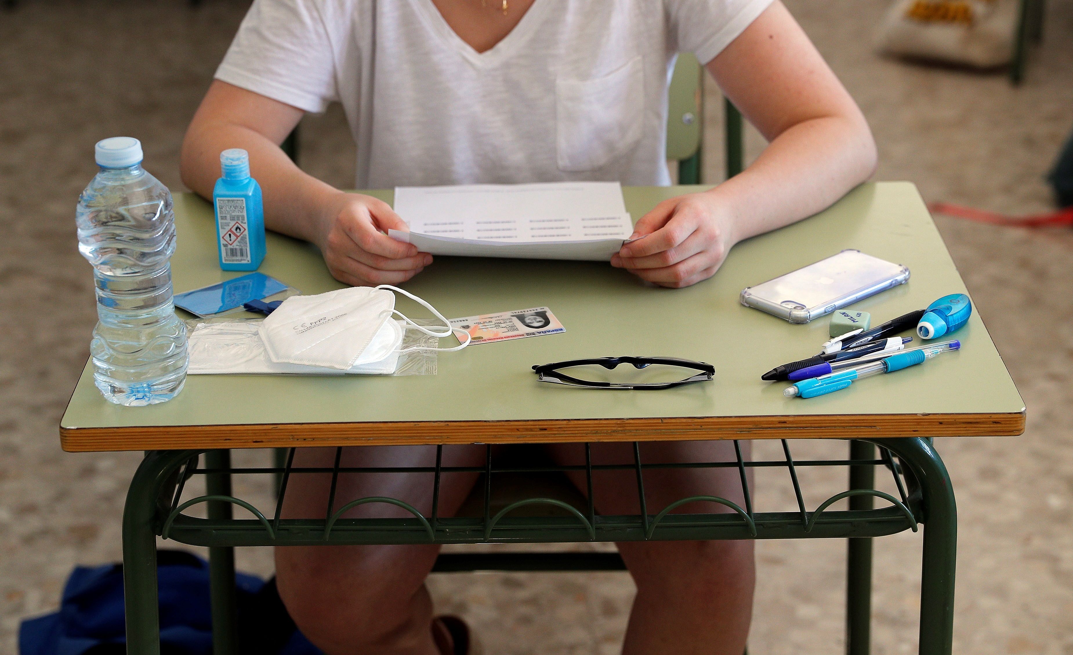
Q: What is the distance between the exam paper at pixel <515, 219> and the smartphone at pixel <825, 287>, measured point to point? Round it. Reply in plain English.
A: Close to 0.3 m.
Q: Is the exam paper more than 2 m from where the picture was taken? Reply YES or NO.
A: NO
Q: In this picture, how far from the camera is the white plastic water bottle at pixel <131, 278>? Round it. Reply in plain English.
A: It's 1.2 m away.
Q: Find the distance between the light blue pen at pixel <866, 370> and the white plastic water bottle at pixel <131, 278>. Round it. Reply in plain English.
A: It's about 0.5 m.
